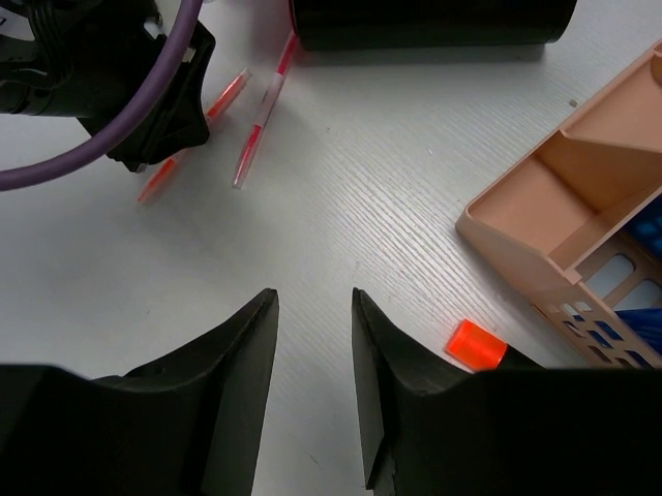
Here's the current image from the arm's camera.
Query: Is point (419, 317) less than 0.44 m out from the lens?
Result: yes
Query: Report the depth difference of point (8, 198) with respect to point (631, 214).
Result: 0.163 m
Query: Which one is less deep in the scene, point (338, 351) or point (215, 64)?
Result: point (338, 351)
